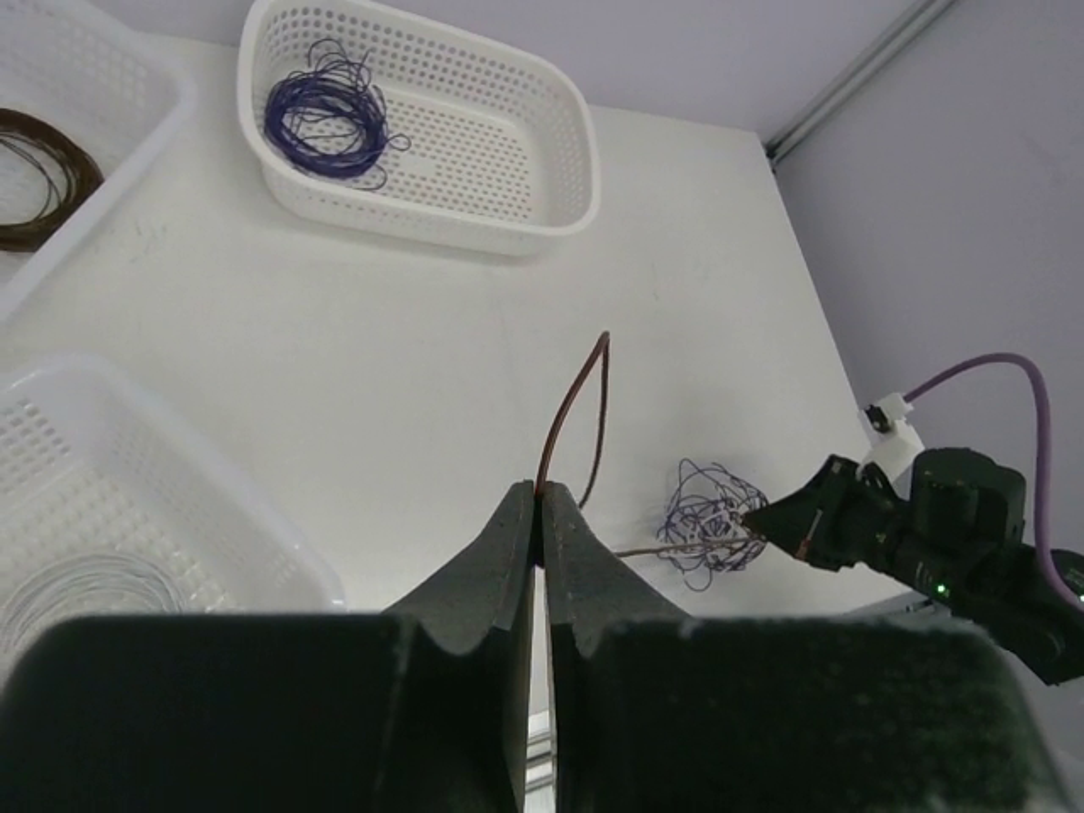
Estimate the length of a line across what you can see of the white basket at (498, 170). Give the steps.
Real size ≈ 36.0 cm
Opposite edges: (237, 92), (597, 158)
Apparent size = √((597 - 237)² + (158 - 92)²) = 366 px
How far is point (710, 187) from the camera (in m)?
0.93
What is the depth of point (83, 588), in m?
0.48
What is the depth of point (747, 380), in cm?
82.9
